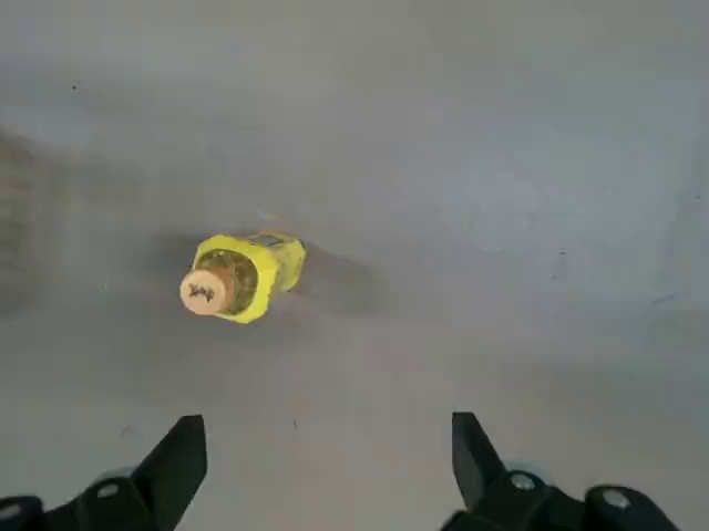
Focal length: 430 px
How far away does the orange cap at pixel 208,290 sit from the point where this was shot in millimetres? Roughly is fine. Say it as you would aloud.
Answer:
two hundred sixty-six millimetres
Checking: how far is pixel 155,187 from my camera right now in millimetres? Roughly is fine. Say it as you would aloud.
Answer:
four hundred seventy-nine millimetres
distance from camera to pixel 156,293 in millimetres? Roughly is fine. Say it as you would aloud.
Answer:
four hundred ninety-three millimetres
I'm checking: pixel 626,259 further than 1000 millimetres from the camera? Answer yes or no.
Answer:
no
